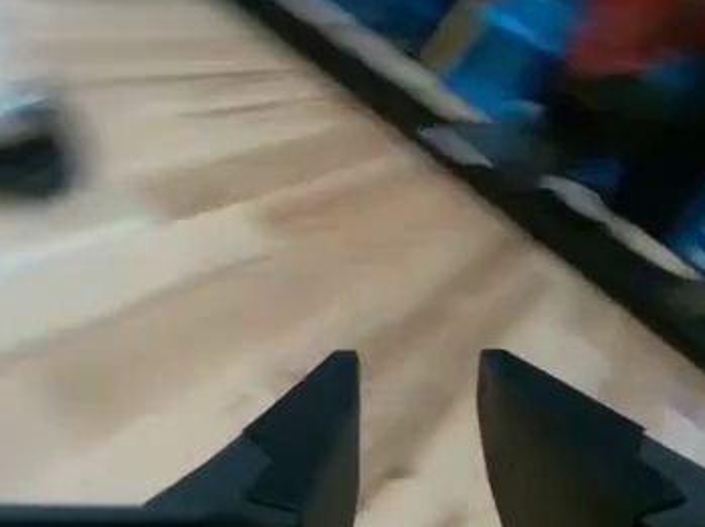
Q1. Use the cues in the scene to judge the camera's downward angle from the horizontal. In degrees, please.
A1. 33

